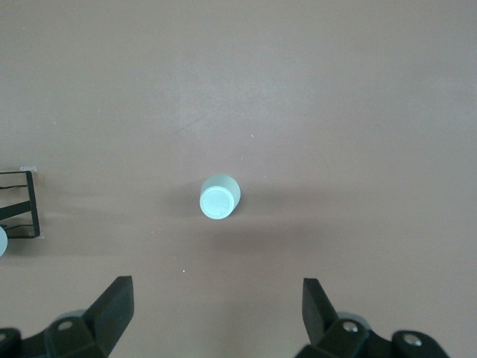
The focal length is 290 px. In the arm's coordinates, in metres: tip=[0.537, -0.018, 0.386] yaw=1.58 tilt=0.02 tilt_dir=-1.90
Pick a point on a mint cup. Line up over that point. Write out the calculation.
Mint cup: at (219, 196)
Spot straight below the gripper: (236, 193)
Error right in the picture ~ -0.026 m
Error up in the picture ~ 0.000 m
Picture right, in the arm's axes = (cos(yaw), sin(yaw)) = (cos(1.58), sin(1.58)) = (-0.009, 1.000)
Picture up, in the arm's axes = (-sin(yaw), cos(yaw)) = (-1.000, -0.009)
Move = error right * picture right + error up * picture up = -0.026 * (-0.009, 1.000) + 0.000 * (-1.000, -0.009) = (0.000, -0.026) m
Target = tip + move = (0.537, -0.018) + (0.000, -0.026) = (0.537, -0.044) m
Length of the move = sqrt(0.000**2 + (-0.026)**2) = 0.026 m
Lined up already (within 0.02 m)? 0.026 >= 0.02, so no
